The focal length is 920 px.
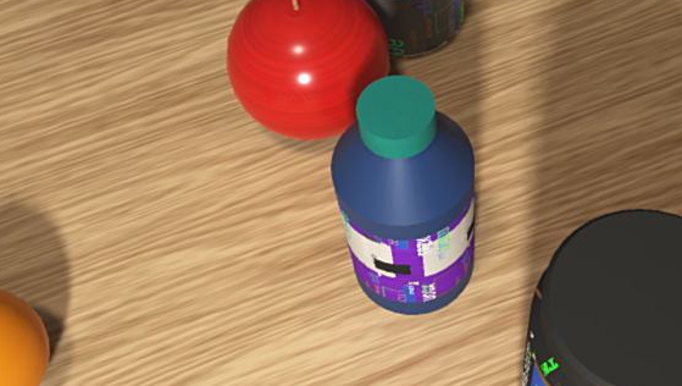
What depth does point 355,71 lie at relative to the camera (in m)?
0.45

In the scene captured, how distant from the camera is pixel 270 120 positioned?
1.514ft

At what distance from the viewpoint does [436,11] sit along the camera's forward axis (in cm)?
49.2

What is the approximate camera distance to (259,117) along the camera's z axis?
46.6 centimetres

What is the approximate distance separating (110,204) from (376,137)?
204 millimetres

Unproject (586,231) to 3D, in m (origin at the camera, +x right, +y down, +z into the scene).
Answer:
(0.080, 0.012, 0.295)

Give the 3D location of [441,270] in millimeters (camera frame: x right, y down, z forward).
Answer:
(44, 34, 406)

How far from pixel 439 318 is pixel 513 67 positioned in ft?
0.51

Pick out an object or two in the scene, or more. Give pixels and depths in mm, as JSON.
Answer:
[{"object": "bottle", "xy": [406, 198], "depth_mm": 360}, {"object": "jar", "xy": [632, 348], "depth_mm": 273}]

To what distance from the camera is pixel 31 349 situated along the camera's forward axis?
414 mm

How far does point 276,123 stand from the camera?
1.514 feet

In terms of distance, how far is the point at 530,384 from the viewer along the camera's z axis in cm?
32.5

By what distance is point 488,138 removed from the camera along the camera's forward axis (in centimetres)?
48.7
